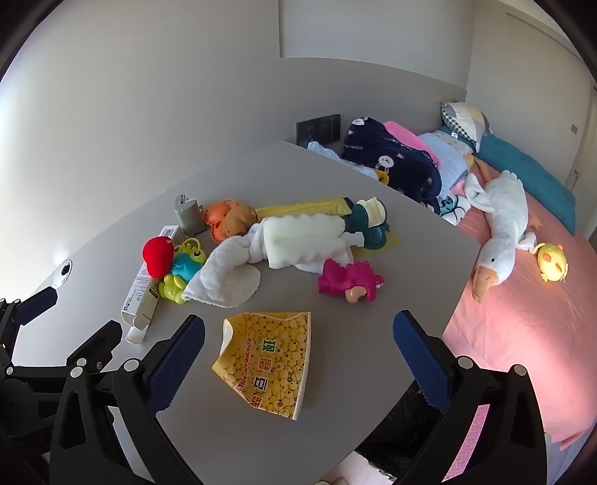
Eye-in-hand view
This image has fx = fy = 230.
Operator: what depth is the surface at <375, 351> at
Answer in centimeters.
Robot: About 19.9 cm.
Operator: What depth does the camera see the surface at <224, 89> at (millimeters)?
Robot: The camera is 349 mm from the surface at <224, 89>.
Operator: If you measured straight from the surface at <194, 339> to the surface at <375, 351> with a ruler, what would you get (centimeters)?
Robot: Straight line: 17.2 cm.
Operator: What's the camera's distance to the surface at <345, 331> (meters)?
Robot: Its depth is about 0.216 m.
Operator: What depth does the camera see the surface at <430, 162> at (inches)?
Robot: Close to 19.6 in.
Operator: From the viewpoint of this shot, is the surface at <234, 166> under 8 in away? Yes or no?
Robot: no
